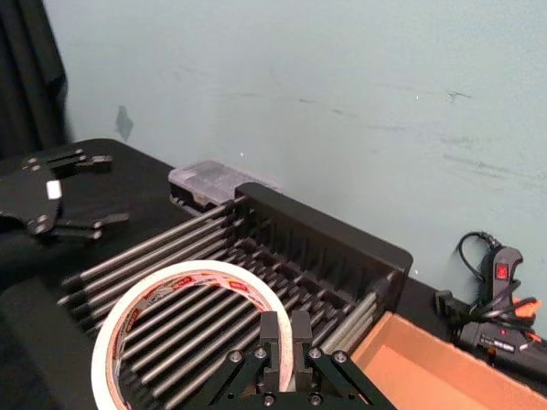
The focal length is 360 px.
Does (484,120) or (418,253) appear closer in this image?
(484,120)

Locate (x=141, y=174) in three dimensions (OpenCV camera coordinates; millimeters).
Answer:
(-239, -54, 649)

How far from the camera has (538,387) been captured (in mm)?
316

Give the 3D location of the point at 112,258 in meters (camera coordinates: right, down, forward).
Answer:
(-0.144, 0.049, 0.321)

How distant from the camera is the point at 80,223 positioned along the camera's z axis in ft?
0.99

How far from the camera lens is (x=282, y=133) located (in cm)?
49.3

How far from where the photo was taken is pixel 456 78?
1.085 feet

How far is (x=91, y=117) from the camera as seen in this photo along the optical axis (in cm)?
85.7

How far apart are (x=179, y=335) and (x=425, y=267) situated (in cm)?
28.6

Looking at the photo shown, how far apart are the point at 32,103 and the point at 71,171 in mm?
652

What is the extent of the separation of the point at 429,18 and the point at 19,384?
1.568 feet

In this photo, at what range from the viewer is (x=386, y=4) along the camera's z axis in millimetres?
348

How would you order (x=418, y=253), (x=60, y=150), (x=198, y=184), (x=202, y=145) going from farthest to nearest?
(x=60, y=150) → (x=202, y=145) → (x=198, y=184) → (x=418, y=253)

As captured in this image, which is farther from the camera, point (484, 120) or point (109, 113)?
point (109, 113)

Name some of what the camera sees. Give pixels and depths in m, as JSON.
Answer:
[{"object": "white tape", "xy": [107, 347], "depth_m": 0.167}]

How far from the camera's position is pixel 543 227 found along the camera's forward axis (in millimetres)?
327

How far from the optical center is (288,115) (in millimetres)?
475

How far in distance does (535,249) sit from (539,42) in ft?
0.60
